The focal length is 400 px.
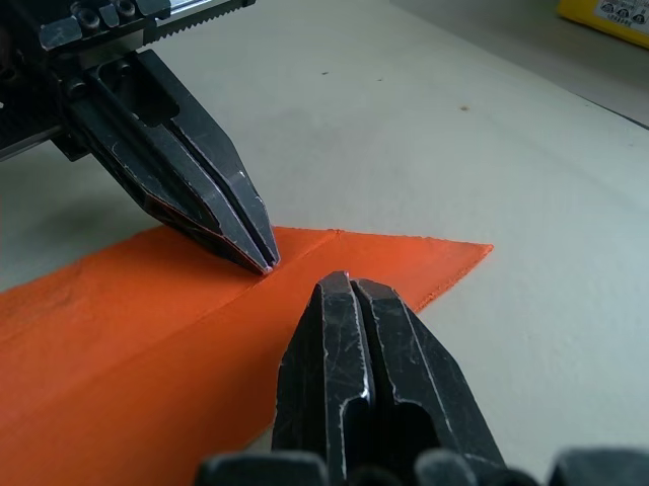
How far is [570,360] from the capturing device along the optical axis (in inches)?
4.44

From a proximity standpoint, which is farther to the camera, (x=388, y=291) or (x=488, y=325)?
(x=488, y=325)

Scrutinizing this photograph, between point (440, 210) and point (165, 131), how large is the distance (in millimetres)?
99

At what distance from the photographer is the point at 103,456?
88mm

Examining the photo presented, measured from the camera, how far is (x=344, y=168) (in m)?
0.165

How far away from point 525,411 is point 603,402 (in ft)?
0.073

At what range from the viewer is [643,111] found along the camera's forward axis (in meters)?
0.195

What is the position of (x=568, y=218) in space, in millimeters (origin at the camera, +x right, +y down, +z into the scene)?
(92, -9, 149)

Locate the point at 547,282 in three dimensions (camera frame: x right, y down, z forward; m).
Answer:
(0.073, 0.014, 0.130)

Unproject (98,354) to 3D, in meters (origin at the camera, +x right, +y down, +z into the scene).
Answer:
(-0.060, 0.030, 0.105)

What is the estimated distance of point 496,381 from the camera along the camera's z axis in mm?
108

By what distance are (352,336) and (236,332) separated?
0.171ft

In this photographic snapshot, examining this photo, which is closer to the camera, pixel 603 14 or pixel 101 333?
pixel 101 333

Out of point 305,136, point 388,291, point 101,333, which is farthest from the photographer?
point 305,136

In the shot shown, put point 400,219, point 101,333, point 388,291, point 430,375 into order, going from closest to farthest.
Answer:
point 430,375 → point 388,291 → point 101,333 → point 400,219

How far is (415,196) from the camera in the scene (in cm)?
15.5

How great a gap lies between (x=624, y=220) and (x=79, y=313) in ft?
0.624

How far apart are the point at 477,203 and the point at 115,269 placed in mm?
131

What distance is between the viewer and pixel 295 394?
0.061 meters

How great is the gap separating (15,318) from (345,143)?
133mm

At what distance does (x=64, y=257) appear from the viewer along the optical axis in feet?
0.432

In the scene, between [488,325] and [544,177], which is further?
[544,177]

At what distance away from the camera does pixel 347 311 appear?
0.075 m
